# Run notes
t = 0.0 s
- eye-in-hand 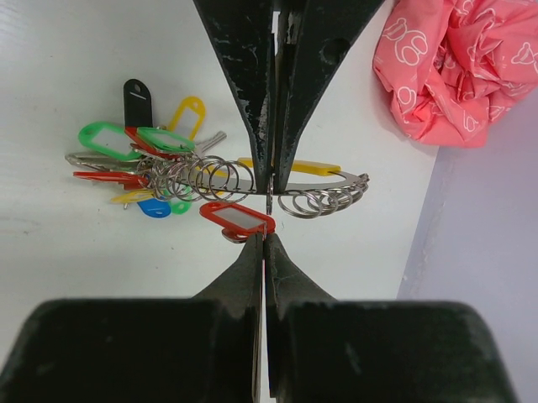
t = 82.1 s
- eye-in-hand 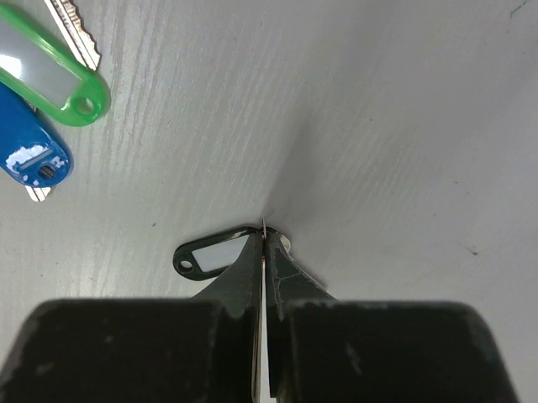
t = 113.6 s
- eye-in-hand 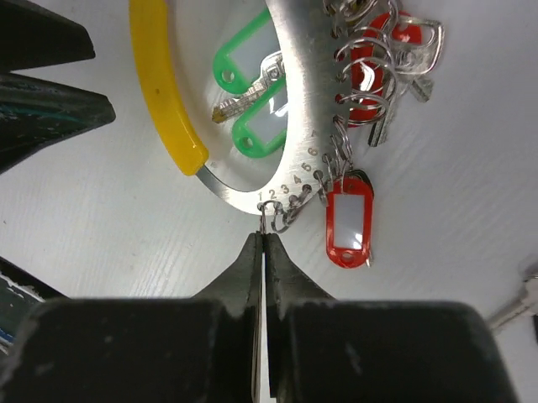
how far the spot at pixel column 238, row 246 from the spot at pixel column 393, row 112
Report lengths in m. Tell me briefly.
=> 0.106 m
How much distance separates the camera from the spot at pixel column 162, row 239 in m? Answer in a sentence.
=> It's roughly 0.198 m from the lens.
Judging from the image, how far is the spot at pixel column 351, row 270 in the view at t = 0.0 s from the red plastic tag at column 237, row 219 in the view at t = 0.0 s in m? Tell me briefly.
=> Roughly 0.386 m in a straight line.
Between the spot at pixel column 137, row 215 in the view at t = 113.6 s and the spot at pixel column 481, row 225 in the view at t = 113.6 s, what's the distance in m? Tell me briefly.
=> Estimated: 0.184 m.
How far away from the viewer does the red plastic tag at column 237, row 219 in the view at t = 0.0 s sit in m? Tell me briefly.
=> 0.163 m or so.
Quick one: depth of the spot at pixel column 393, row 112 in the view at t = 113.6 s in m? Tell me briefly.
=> Maybe 0.143 m.
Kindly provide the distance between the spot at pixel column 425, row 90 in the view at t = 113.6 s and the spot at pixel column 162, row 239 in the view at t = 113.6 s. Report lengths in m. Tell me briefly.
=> roughly 0.160 m
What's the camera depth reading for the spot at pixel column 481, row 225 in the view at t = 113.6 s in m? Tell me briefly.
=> About 0.152 m from the camera.
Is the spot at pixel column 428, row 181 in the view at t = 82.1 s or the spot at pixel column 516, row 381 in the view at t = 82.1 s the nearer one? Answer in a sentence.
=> The spot at pixel column 428, row 181 in the view at t = 82.1 s is closer to the camera.
